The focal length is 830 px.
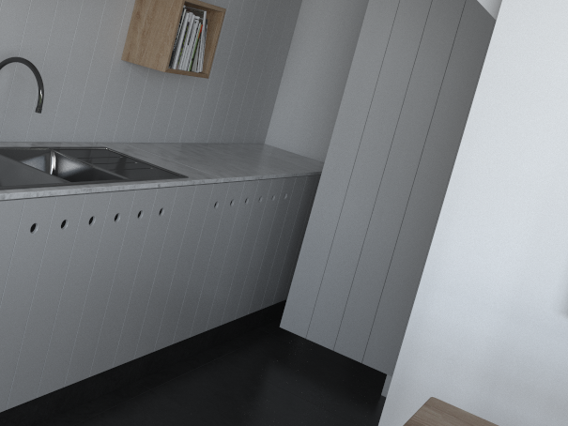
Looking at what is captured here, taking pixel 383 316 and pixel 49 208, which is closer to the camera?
pixel 49 208

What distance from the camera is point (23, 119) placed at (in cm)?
320

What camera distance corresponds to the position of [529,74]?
2687 mm

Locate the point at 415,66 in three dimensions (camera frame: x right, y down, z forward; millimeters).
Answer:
(629, -709, 4047)

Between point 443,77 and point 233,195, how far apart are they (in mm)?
1147

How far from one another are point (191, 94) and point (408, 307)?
1.52m

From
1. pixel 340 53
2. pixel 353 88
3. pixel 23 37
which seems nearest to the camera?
pixel 23 37

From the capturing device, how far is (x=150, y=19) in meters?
3.58

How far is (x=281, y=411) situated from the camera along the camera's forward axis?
12.2 ft

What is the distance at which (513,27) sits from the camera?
2695 millimetres

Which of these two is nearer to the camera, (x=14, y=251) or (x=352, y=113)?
(x=14, y=251)

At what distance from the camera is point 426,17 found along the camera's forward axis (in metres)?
4.01

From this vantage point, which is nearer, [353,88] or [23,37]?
[23,37]

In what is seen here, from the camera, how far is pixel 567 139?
2663 millimetres

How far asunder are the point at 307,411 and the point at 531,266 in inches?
56.7

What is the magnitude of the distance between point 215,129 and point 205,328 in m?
1.22

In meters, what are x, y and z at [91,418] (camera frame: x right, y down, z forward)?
(-0.72, 0.77, 3.14)

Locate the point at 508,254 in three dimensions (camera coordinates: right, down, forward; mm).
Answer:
(701, 125, 2762)

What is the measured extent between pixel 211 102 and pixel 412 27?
1170mm

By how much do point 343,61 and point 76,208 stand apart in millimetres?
2733

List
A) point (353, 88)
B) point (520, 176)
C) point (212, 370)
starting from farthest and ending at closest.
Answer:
point (353, 88) > point (212, 370) > point (520, 176)

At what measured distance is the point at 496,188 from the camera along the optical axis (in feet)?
9.05

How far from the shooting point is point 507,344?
278 centimetres
